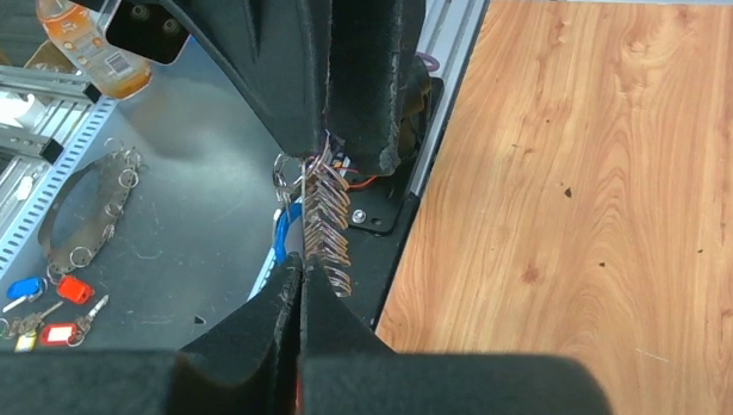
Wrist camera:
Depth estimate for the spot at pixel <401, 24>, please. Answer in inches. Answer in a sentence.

The spot at pixel <401, 24> appears at a camera distance of 6.7 inches.

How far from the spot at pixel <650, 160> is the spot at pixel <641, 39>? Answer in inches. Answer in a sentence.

The Euclidean distance from the spot at pixel <641, 39> to the spot at pixel <650, 160> measures 6.0 inches.

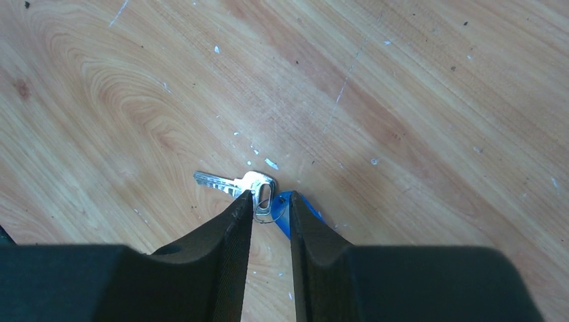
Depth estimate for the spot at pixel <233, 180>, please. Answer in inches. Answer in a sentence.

The spot at pixel <233, 180> appears at a camera distance of 6.6 inches.

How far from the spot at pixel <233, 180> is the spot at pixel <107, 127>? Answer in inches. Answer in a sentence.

The Euclidean distance from the spot at pixel <107, 127> to the spot at pixel <233, 180> measures 3.8 inches.

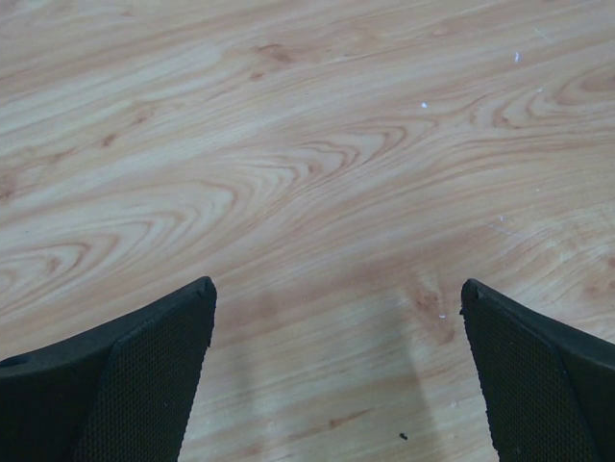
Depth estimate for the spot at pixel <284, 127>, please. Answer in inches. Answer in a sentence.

The spot at pixel <284, 127> appears at a camera distance of 9.5 inches.

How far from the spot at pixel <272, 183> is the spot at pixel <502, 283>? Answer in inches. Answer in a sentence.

The Euclidean distance from the spot at pixel <502, 283> to the spot at pixel <272, 183> measures 5.1 inches.

